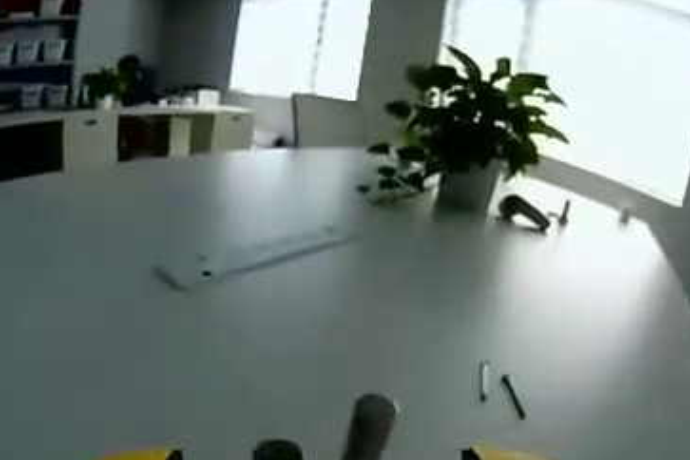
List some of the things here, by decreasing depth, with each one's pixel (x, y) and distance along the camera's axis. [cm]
- white box: [54, 50], 339.3 cm
- white box: [27, 52], 316.4 cm
- green potted plant: [103, 88], 248.6 cm
- green potted plant: [470, 128], 75.6 cm

